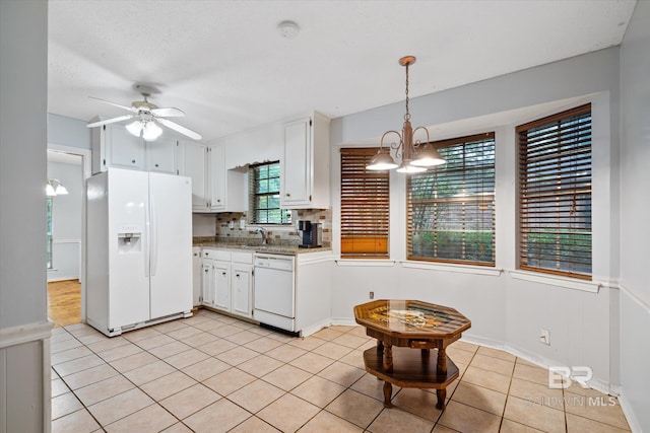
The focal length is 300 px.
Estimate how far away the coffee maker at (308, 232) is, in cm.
372.3
